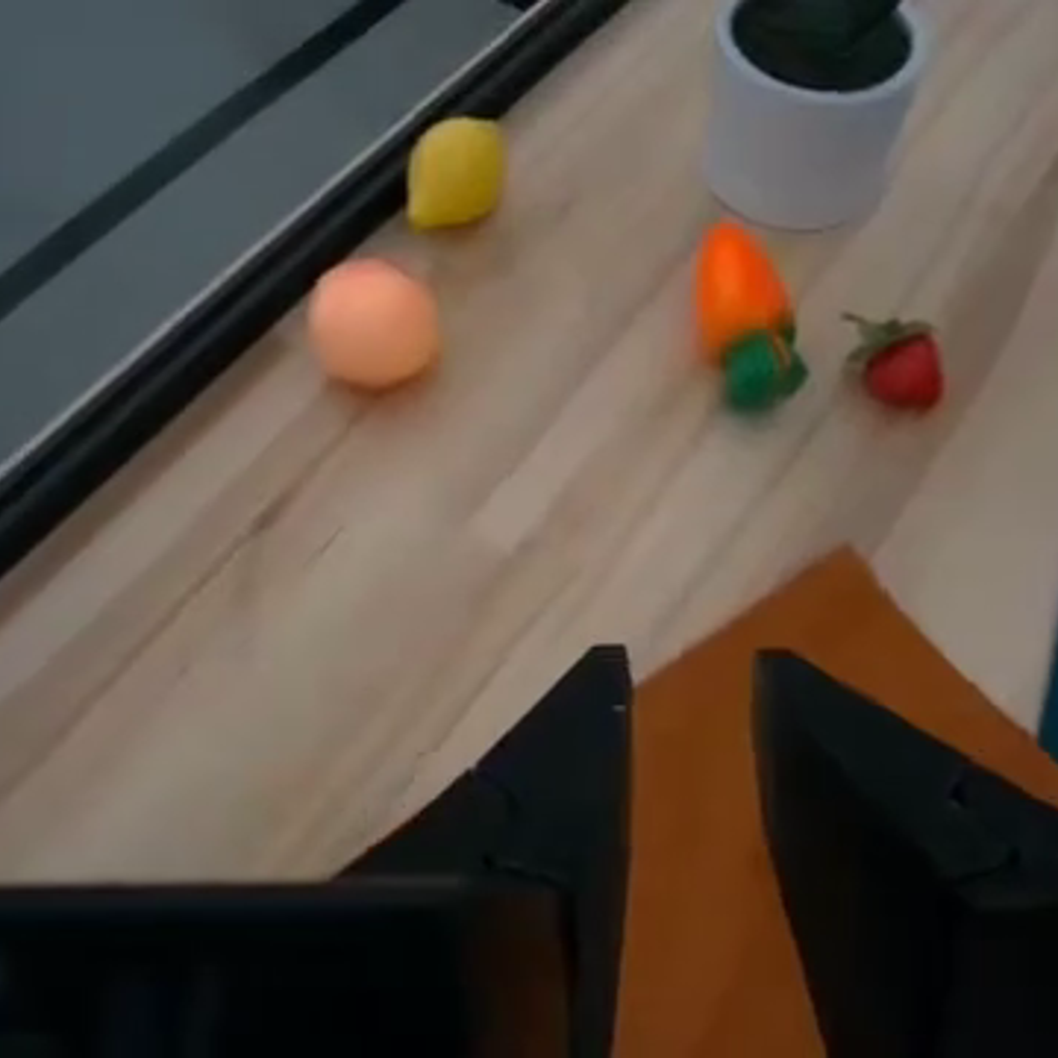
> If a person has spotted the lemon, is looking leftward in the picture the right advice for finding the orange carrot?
No.
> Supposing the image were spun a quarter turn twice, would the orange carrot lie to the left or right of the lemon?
Left.
